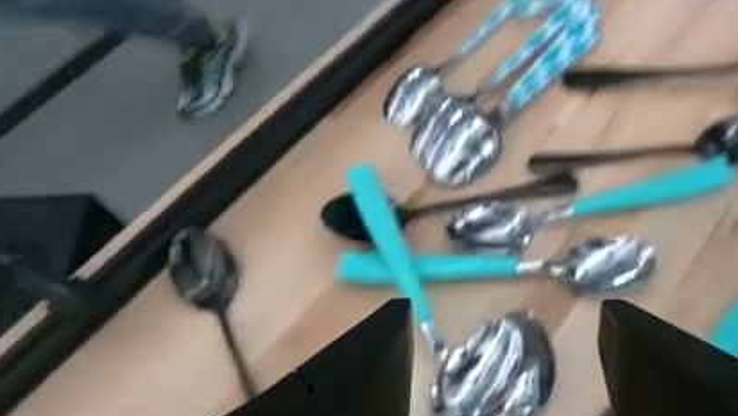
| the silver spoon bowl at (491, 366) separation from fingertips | 23.0 cm |
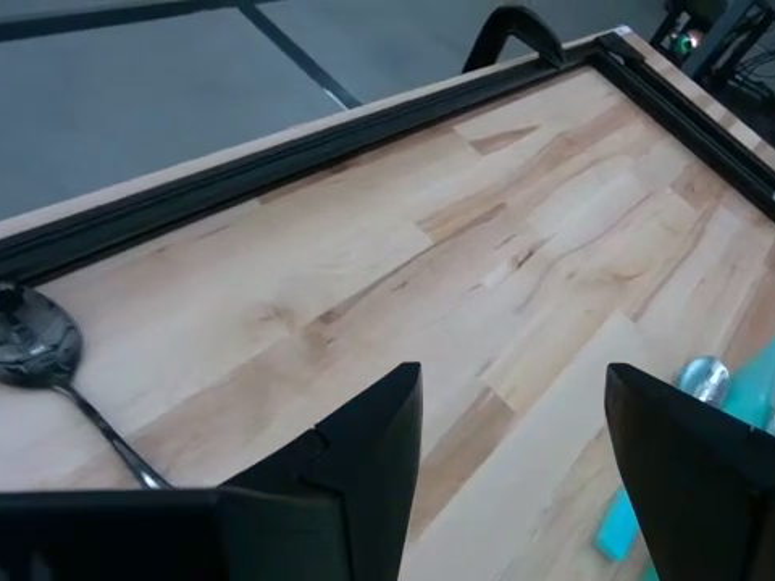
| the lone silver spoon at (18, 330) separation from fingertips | 24.2 cm |
